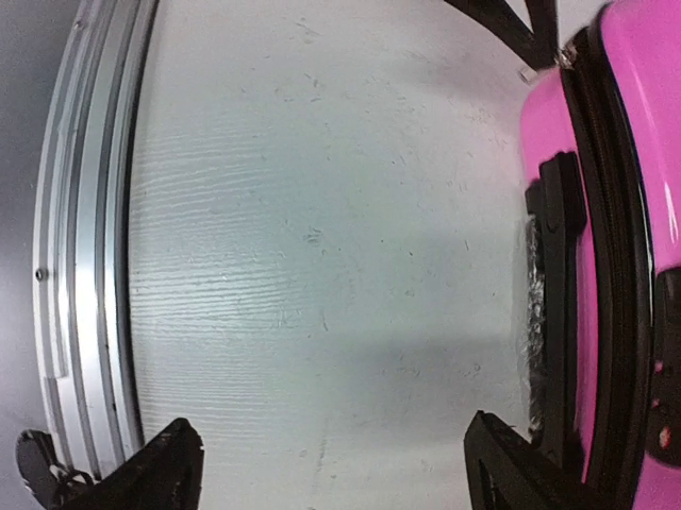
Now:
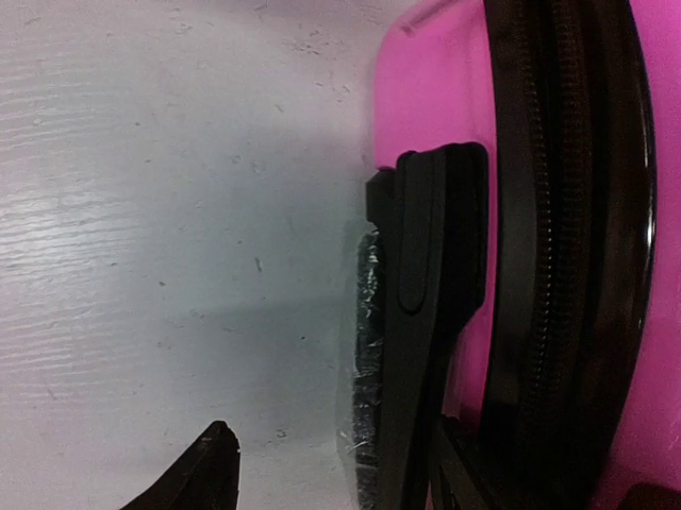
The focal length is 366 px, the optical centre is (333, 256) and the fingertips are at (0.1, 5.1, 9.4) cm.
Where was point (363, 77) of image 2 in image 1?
[512, 129]
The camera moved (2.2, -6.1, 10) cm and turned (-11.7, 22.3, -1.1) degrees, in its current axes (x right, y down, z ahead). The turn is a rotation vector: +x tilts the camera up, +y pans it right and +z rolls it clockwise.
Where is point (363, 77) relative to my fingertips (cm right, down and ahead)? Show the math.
Match in image 1: (512, 129)
Lens distortion: too large to triangulate
Estimated depth: about 17.1 cm
Right of the camera: about 1.5 cm
Down from the camera: about -9.1 cm
Offset = (right, down, depth) - fingertips = (1.5, -9.1, 17.1) - (0.1, 5.1, 9.4) = (1.4, -14.2, 7.7) cm
Between the fingers? no
